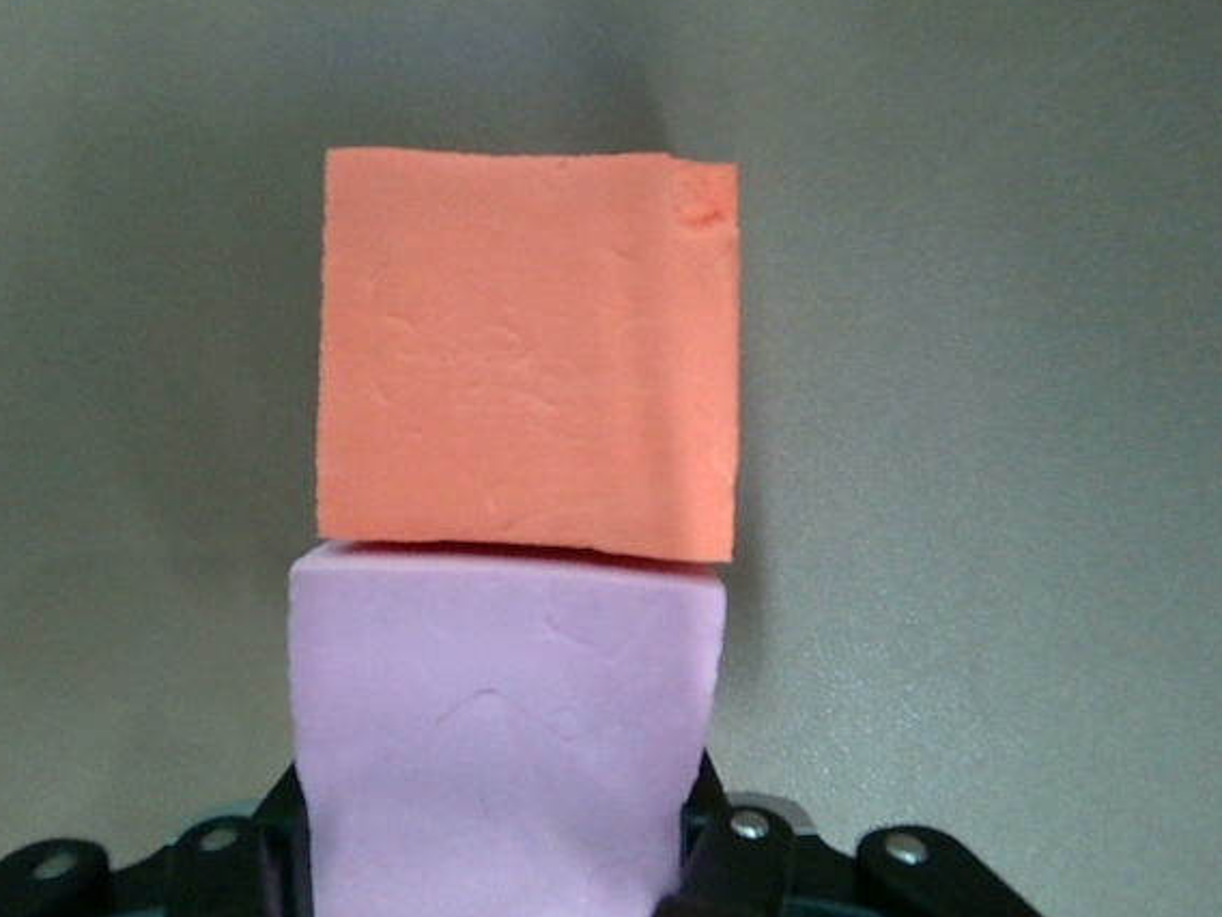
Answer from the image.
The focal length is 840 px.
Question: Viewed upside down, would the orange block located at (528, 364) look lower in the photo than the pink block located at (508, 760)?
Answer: yes

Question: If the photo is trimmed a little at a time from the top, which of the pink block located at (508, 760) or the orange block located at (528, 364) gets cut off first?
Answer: the orange block

